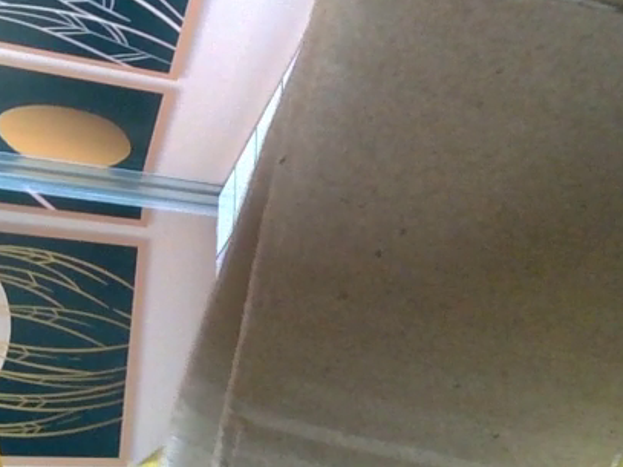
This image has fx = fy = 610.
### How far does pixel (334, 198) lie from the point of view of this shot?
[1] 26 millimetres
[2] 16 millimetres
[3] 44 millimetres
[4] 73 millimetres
4

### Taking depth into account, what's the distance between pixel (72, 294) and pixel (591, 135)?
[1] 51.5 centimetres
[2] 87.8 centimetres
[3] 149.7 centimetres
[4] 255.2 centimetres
2

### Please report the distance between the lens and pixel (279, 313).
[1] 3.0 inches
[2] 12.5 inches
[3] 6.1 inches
1

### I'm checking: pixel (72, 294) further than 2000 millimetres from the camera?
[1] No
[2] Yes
1

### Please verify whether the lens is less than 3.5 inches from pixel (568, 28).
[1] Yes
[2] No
1

